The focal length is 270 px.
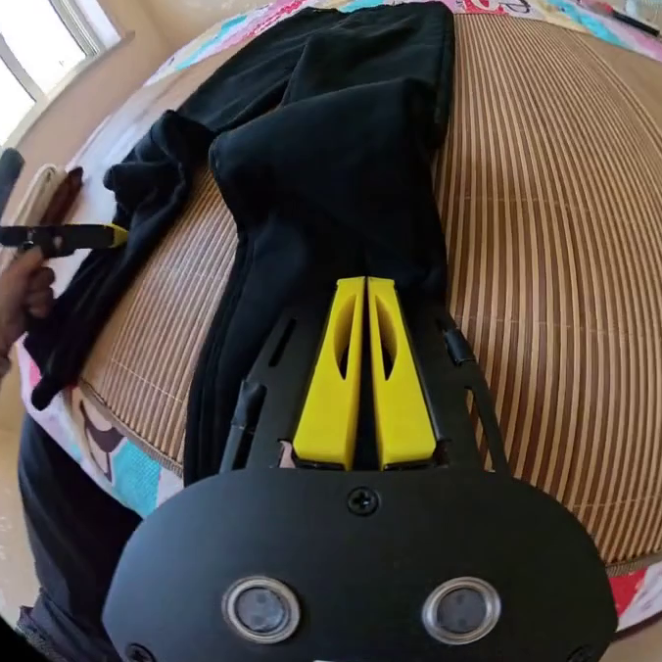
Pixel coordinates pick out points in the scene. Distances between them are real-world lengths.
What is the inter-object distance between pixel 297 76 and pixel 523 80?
341mm

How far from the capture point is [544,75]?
0.20m

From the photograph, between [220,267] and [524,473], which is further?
[220,267]

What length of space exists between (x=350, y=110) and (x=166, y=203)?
28.1 centimetres

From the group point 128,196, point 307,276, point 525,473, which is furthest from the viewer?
point 128,196

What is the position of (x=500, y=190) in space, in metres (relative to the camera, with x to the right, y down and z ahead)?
(0.144, -0.116, 0.184)

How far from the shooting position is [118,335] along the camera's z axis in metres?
0.28

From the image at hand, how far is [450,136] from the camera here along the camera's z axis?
0.708ft

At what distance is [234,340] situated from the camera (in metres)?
0.20

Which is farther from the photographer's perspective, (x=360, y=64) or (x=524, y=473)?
(x=360, y=64)

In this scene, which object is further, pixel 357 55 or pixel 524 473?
pixel 357 55

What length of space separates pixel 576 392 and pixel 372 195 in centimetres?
19.1

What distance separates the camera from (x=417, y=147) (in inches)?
5.65

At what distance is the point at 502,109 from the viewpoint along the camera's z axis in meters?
0.21

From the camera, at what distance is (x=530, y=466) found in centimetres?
13.0

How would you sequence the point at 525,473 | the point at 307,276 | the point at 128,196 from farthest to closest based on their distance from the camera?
the point at 128,196 → the point at 307,276 → the point at 525,473

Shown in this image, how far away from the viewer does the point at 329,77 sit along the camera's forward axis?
301 millimetres

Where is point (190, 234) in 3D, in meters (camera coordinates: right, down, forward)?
(-0.164, -0.104, 0.282)

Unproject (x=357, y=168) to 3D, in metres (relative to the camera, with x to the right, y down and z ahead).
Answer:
(0.016, -0.108, 0.164)

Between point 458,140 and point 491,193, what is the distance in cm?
7.9

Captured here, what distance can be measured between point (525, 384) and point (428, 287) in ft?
0.30

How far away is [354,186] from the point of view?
0.17 m

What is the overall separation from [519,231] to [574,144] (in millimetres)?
159
